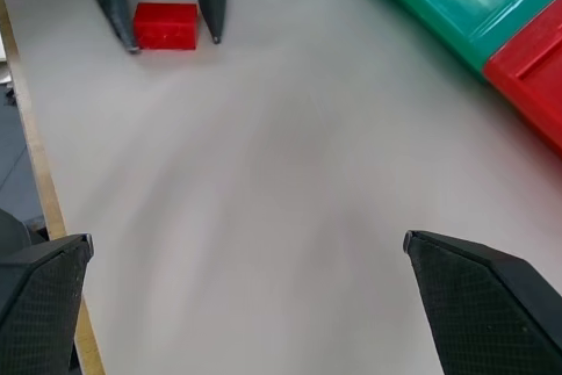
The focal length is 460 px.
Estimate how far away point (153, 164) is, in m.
0.207
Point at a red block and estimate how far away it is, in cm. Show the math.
Position in the image: (164, 24)
Edge pixels: (134, 26), (196, 26)
Size in pixels = 196 − 134 = 62 px
True size ≈ 3.2 cm
Distance = focal length × true size / size in pixels = 460 × 3.2 / 62 = 23.7 cm
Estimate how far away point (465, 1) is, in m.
0.200
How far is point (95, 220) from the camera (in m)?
0.188
